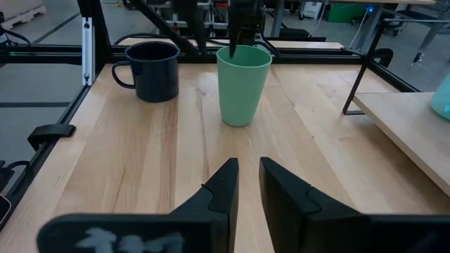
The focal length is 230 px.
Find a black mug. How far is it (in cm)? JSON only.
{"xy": [155, 69], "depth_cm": 40.1}
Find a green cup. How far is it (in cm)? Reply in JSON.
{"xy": [242, 69], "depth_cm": 32.1}
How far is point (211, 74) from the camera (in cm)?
55.8
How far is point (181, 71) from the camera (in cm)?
56.1
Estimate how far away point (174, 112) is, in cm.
42.9
